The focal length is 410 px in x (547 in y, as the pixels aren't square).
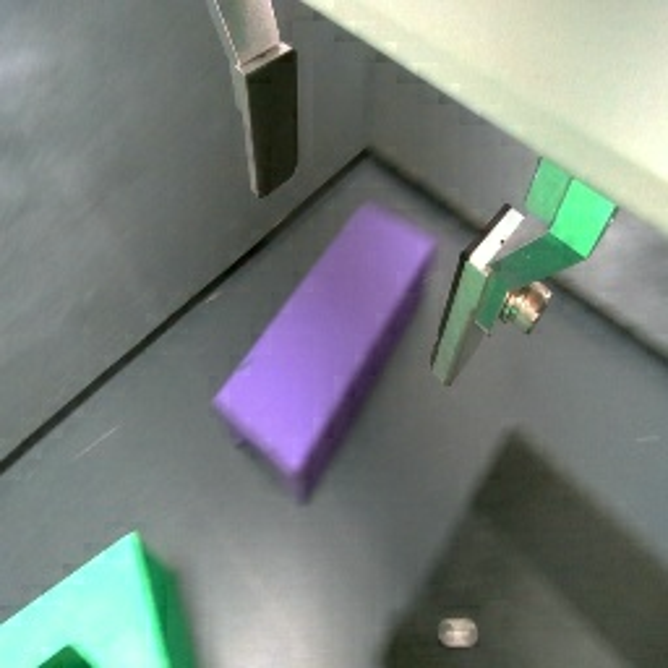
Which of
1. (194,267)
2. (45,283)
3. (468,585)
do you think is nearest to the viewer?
(468,585)

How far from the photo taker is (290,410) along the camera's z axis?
21.9 centimetres

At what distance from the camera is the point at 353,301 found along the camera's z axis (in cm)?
25.3

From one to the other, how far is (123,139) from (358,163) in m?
0.20

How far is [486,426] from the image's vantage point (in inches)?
9.81

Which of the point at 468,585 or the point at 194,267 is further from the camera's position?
the point at 194,267

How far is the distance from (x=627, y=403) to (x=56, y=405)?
0.36 meters

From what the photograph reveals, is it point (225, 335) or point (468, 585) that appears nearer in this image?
point (468, 585)

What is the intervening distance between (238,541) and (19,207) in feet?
0.65

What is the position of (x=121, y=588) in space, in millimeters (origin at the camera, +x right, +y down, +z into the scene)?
(-84, 78, 167)

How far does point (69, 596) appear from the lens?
0.544ft

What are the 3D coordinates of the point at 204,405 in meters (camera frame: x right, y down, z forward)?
(-0.078, 0.033, 0.263)

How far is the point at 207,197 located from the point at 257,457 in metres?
0.15

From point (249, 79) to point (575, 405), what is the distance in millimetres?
236

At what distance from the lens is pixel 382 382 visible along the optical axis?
26.7cm

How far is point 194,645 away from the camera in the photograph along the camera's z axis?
200mm

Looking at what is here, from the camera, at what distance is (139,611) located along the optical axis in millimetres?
163

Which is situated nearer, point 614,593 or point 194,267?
point 614,593

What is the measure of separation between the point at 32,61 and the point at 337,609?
0.29 meters

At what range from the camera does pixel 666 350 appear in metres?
0.26

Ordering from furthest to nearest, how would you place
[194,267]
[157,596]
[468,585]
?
1. [194,267]
2. [468,585]
3. [157,596]

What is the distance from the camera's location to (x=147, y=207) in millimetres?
278

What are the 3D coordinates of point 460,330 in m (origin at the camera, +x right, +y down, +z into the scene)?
(0.041, -0.002, 0.125)
